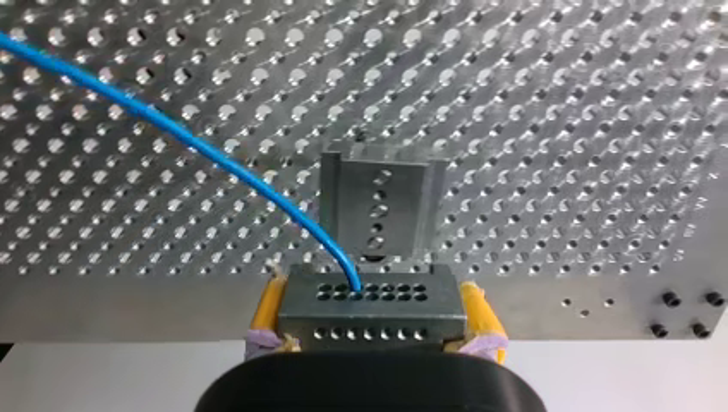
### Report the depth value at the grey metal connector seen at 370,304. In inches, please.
about 4.6 in

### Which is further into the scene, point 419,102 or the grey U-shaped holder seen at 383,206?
point 419,102

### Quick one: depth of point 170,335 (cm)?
about 38.0 cm

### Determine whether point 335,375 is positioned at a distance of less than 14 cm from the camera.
yes

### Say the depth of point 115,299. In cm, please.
about 36.1 cm

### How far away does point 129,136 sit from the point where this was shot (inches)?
about 11.6 in

